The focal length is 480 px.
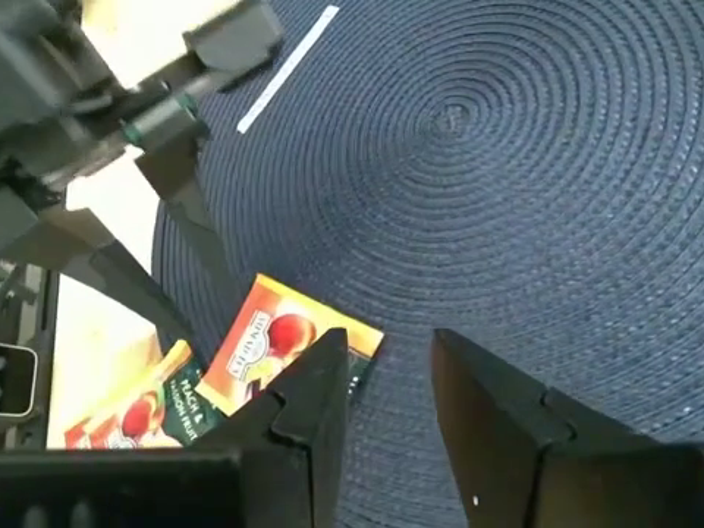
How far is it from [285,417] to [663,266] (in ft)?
0.504

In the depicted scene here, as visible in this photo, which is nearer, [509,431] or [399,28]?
[509,431]

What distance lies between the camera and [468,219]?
202 mm

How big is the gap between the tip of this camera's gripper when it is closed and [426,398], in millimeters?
84

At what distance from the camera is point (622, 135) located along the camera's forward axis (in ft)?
0.605

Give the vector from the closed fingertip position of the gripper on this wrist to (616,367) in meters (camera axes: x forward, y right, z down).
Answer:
(0.049, 0.079, 0.016)

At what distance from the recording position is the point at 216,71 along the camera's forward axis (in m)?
0.176

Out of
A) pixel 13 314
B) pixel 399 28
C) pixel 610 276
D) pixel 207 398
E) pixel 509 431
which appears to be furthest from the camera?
pixel 13 314

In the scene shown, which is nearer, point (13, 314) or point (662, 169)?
point (662, 169)

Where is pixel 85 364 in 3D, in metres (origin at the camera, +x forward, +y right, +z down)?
(0.285, -0.162, 0.061)

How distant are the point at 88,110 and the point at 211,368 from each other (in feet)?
0.416

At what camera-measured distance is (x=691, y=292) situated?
156 mm

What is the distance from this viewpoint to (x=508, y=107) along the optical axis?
212mm

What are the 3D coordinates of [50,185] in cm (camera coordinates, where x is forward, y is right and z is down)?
(17.6, -11.3, -2.9)

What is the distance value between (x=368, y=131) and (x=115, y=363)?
0.196 meters

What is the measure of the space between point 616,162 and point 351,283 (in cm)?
11.9

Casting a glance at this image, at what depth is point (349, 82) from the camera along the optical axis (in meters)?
0.263

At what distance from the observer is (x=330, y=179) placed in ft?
0.801

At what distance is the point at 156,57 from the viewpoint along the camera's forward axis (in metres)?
0.371

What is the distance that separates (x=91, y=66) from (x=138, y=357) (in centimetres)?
16.1

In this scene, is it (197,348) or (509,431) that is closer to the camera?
(509,431)

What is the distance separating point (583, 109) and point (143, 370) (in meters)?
0.252

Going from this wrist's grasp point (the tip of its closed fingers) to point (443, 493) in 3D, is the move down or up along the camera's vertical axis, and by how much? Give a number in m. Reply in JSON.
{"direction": "down", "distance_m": 0.064}

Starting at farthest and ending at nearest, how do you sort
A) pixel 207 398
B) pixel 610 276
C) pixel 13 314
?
pixel 13 314
pixel 207 398
pixel 610 276

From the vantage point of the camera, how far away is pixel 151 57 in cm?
37.5

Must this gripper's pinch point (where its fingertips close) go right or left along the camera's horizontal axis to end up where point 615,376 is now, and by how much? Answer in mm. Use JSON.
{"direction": "right", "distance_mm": 78}

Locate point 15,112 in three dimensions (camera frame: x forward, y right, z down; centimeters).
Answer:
(11.9, -8.6, -3.9)
